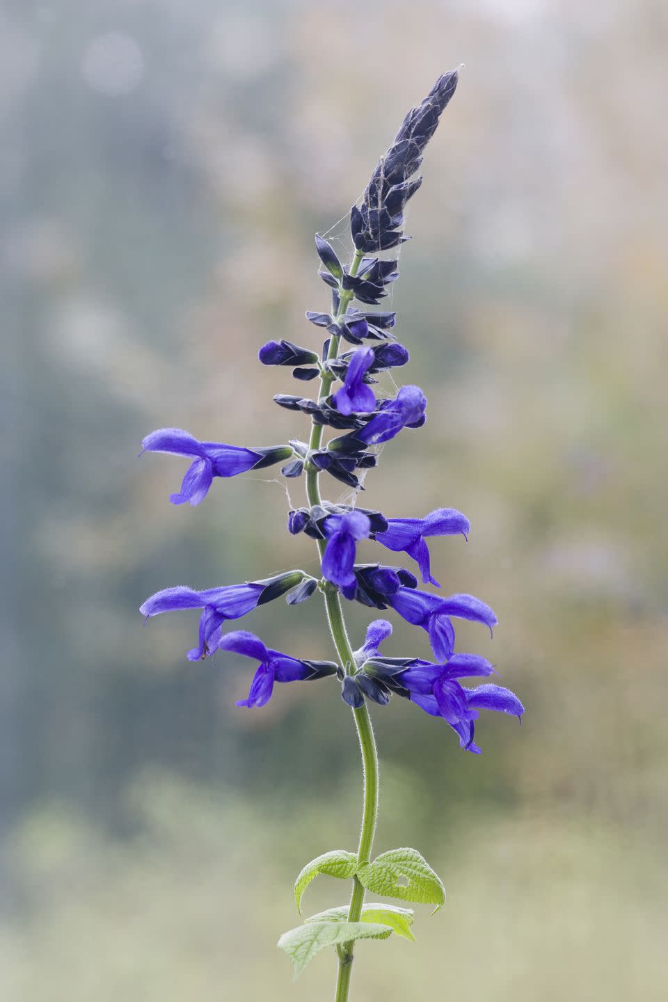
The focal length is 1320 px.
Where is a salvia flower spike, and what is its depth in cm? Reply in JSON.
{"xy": [344, 540], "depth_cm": 34.1}
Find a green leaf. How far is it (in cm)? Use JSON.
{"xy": [325, 938], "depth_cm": 34.8}
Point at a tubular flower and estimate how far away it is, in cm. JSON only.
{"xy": [219, 605], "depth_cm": 36.4}
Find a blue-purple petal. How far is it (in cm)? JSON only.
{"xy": [172, 442], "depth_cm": 37.8}
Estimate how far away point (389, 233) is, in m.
0.354
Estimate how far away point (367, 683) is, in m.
0.357
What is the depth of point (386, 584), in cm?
35.3
